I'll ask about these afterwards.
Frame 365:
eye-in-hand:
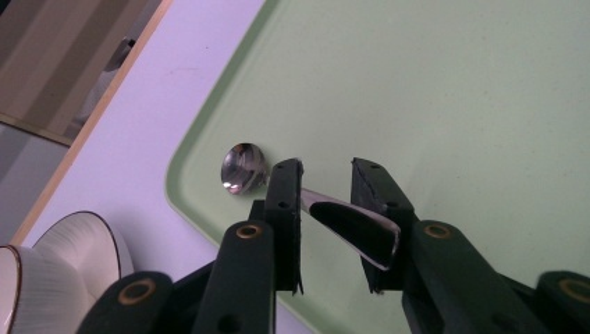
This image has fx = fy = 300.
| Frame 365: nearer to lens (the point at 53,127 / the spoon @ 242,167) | The spoon @ 242,167. |
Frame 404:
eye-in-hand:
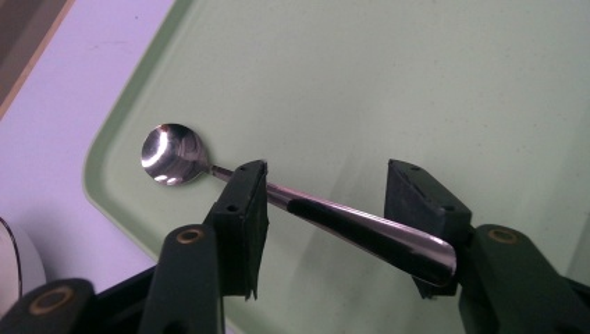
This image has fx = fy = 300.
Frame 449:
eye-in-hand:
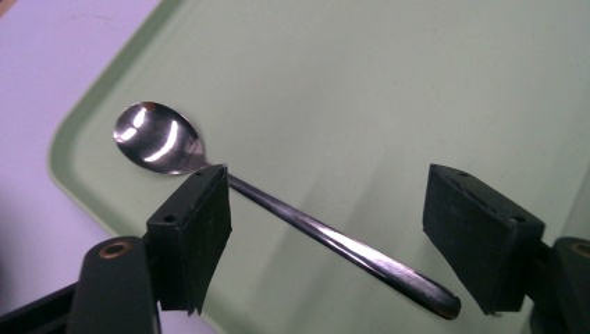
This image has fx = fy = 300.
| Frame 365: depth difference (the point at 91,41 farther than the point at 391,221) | 109.5 cm. |
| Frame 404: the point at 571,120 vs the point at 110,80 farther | The point at 110,80. |
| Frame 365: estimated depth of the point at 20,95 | 104.7 cm. |
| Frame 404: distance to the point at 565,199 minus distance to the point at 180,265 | 4.1 cm. |
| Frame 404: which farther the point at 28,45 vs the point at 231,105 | The point at 28,45. |
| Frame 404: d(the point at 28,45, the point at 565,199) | 150.9 cm. |
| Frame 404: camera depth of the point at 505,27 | 12.7 cm. |
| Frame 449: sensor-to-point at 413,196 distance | 12.8 cm. |
